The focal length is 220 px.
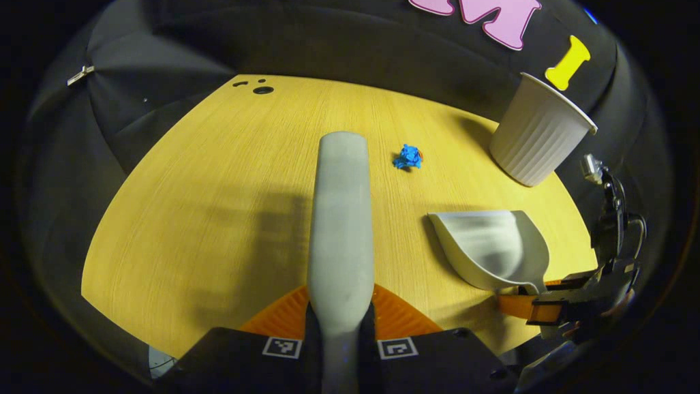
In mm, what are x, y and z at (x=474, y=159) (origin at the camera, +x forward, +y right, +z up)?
(433, 284, 93)

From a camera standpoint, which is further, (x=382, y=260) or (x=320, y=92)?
(x=320, y=92)

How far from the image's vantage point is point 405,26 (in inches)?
13.76

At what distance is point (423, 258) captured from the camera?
0.258 m

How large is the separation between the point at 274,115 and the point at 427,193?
33.6cm

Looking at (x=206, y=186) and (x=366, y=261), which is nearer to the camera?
(x=366, y=261)

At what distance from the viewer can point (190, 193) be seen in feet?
0.801

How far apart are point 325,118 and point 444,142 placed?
0.272 meters

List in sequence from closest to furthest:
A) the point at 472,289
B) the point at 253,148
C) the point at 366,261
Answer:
1. the point at 366,261
2. the point at 472,289
3. the point at 253,148

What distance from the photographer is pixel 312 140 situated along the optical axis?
36.2 centimetres

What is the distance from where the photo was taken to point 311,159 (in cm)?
33.1

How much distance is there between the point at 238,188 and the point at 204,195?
0.050 metres

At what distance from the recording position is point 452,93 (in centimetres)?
53.3

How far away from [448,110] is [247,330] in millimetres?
740

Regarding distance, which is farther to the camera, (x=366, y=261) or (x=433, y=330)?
(x=366, y=261)

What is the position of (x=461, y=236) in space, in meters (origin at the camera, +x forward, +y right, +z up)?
(0.277, 0.158, -0.065)

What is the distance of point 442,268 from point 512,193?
29.4 cm

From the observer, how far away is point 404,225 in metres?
0.287

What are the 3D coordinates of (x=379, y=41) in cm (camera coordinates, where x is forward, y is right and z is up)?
(39.9, 8.1, 42.7)

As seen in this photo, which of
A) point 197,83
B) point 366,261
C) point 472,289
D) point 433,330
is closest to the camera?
point 433,330

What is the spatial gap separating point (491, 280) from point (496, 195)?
231mm

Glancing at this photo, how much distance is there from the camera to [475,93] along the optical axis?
0.511 m

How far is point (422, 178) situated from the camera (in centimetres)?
35.5
